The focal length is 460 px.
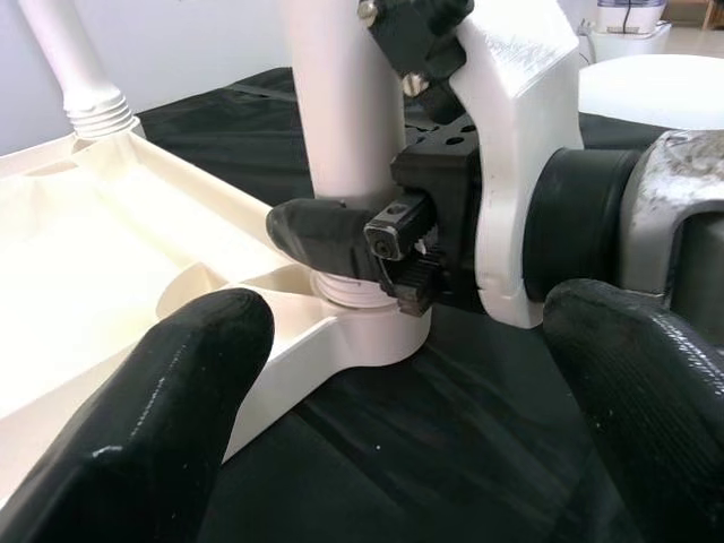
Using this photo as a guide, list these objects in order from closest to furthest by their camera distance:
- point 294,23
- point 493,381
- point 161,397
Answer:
point 161,397 → point 294,23 → point 493,381

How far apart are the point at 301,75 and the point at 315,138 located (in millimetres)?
22

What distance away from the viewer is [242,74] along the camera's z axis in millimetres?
733

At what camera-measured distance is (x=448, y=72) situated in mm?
110

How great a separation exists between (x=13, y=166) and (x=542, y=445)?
43.2 cm

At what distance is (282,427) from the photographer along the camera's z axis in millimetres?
218

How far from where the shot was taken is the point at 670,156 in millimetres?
101

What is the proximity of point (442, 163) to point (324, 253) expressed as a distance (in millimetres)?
64

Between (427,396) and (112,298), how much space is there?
190 mm

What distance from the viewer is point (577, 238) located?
111 mm

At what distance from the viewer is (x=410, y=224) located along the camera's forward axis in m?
0.132

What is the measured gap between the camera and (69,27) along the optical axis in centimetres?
44.1

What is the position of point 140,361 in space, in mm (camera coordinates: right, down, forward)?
(-33, 13, 67)

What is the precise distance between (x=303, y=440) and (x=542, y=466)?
4.19 inches

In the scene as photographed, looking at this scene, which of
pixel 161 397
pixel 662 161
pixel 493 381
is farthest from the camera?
pixel 493 381

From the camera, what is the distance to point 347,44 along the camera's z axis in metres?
0.148

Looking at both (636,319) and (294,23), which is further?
(294,23)

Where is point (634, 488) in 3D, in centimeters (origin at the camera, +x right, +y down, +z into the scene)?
(4.1, 3.3, 7.0)

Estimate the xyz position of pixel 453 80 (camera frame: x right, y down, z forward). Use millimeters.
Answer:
(21, -46, 112)

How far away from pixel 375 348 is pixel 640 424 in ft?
0.533

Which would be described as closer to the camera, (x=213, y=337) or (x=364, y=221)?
(x=213, y=337)

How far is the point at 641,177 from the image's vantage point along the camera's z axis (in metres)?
0.102

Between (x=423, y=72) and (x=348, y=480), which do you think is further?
(x=348, y=480)
